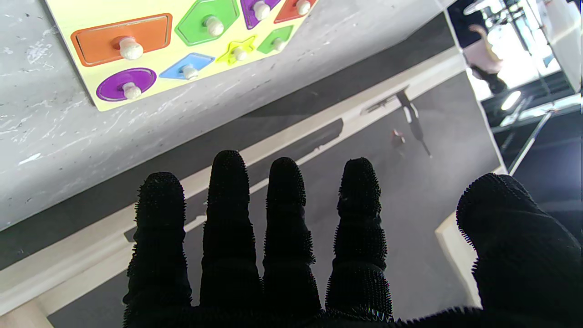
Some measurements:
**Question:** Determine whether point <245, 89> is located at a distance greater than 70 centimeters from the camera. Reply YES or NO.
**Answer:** NO

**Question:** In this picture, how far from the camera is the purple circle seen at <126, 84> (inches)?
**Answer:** 8.2

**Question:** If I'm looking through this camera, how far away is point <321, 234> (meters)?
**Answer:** 0.646

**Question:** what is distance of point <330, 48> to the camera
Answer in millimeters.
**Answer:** 472

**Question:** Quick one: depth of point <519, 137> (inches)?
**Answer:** 155.5

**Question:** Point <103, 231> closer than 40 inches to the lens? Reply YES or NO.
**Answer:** YES

